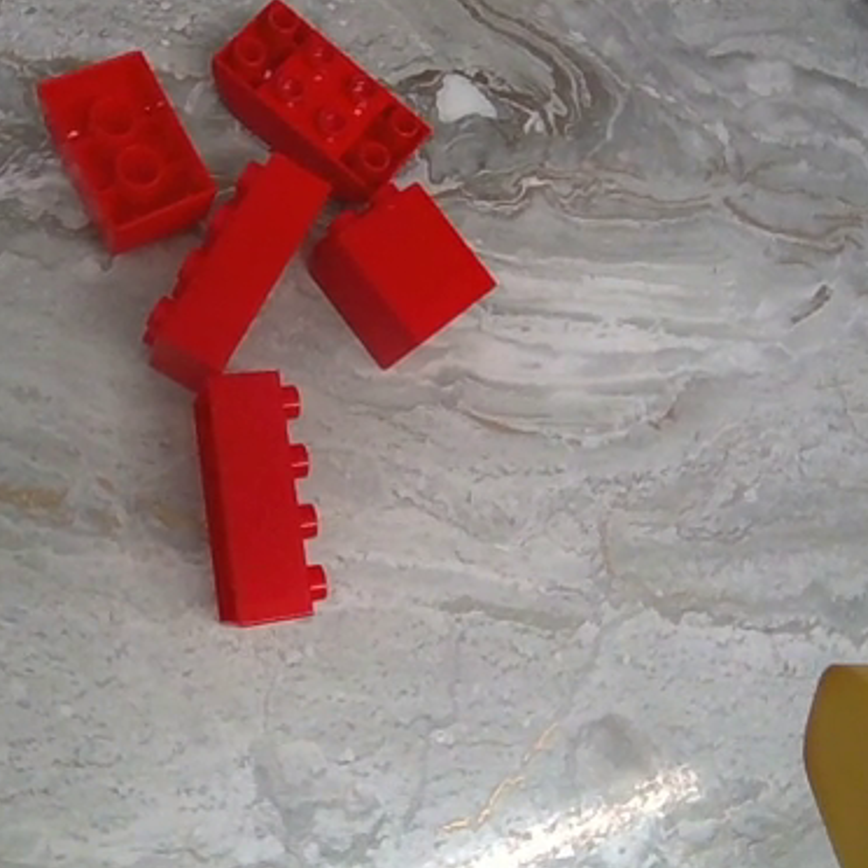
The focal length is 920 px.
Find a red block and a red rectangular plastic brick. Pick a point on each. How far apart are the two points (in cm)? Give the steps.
Red block: pixel (288, 85), depth ~ 27.4 cm
Red rectangular plastic brick: pixel (397, 271), depth ~ 25.6 cm
Difference in the image plane ~ 6.6 cm
Depth difference = 27.4 - 25.6 = 1.8 cm
Total distance = sqrt(difference in the image plane**2 + depth difference**2) = sqrt(6.6**2 + 1.8**2) = 6.8 cm
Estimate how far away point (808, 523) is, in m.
0.309
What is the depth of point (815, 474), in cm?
31.5
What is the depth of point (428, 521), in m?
0.274
